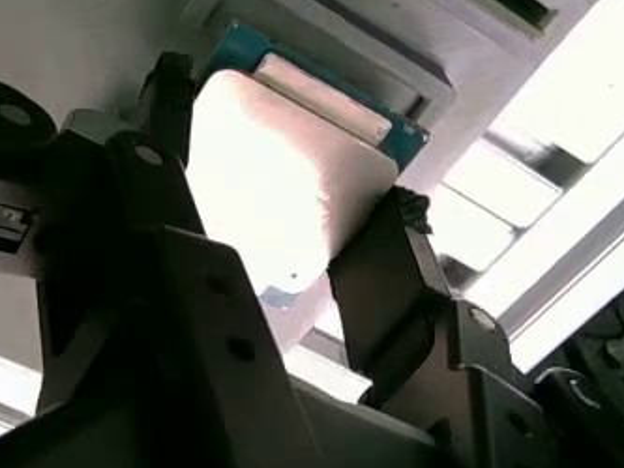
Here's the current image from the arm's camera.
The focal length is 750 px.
Input: depth of the cpu at (283, 173)
(in mm)
Output: 144 millimeters
Input: At what distance from the camera does pixel (143, 182) appear (mm)?
Output: 101 millimeters
Input: For this image, is pixel (104, 128) less than 280 millimeters away from the camera?
Output: yep
